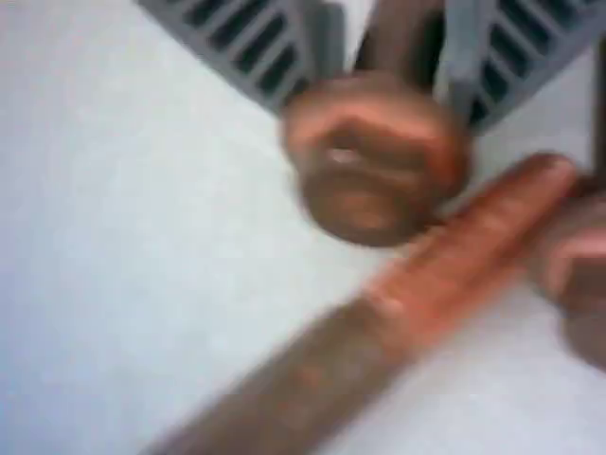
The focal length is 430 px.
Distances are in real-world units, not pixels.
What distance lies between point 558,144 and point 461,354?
84 mm

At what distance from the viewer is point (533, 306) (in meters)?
0.164

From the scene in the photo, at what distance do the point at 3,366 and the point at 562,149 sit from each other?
192 millimetres

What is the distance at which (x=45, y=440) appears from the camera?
0.492 ft

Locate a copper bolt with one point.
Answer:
(373,165)

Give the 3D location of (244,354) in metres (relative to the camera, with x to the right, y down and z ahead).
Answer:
(-0.020, 0.044, 0.150)

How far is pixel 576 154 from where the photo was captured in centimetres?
14.0

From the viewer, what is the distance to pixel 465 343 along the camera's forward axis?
16.6 cm

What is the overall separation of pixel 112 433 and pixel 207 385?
3.9 centimetres

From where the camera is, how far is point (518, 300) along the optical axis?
161 mm

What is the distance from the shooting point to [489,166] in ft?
0.449

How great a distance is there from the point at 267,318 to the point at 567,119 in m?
0.115

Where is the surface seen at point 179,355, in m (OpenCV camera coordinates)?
(-0.042, 0.043, 0.146)

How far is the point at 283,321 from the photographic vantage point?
14.7 centimetres

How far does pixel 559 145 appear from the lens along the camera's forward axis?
5.41 inches
